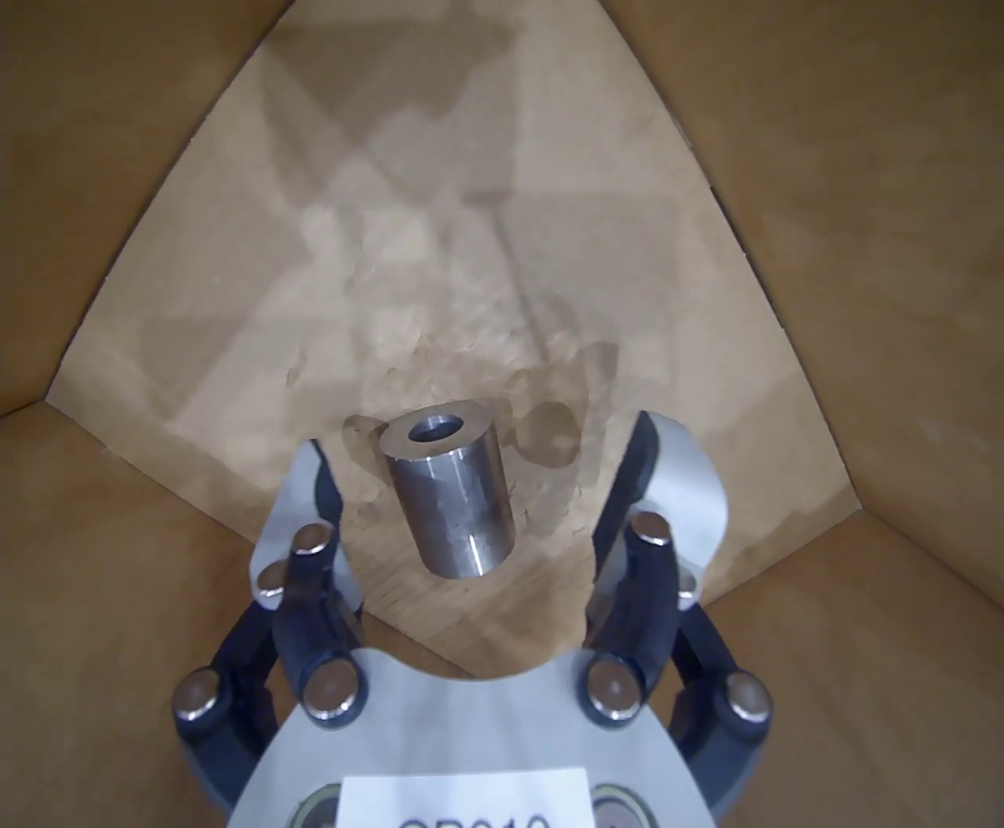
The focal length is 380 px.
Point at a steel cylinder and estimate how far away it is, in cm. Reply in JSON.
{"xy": [444, 461], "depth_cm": 11.3}
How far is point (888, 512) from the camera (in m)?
0.159
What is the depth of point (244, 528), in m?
0.160
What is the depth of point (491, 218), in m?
0.121
